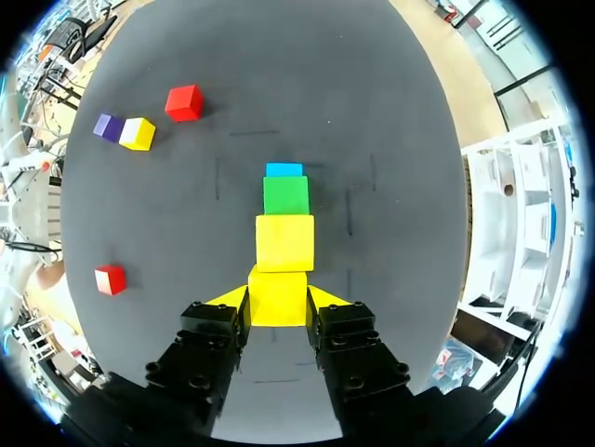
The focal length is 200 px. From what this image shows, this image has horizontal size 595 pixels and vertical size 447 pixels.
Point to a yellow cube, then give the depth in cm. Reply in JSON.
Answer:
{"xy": [277, 296], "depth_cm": 10.0}

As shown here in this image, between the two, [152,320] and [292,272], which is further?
[152,320]

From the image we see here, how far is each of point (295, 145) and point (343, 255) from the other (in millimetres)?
122

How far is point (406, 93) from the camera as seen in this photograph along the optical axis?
0.639ft

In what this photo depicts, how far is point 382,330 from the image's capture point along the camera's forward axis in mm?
197

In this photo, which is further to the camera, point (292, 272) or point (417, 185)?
point (417, 185)

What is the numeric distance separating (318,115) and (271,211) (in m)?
0.13

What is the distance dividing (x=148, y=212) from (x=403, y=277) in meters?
0.30

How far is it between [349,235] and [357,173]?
64 mm

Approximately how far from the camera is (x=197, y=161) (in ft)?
0.60

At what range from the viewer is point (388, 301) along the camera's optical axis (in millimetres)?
197

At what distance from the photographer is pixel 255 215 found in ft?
0.61

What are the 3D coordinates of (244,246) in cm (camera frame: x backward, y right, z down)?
(-18.7, -4.0, 2.8)

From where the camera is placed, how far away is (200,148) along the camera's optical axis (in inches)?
7.21

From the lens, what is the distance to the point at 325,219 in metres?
0.19

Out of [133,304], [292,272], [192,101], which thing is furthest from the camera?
[133,304]

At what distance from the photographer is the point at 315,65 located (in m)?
0.19

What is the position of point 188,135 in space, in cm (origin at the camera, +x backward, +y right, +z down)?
(-18.2, -10.5, -8.8)
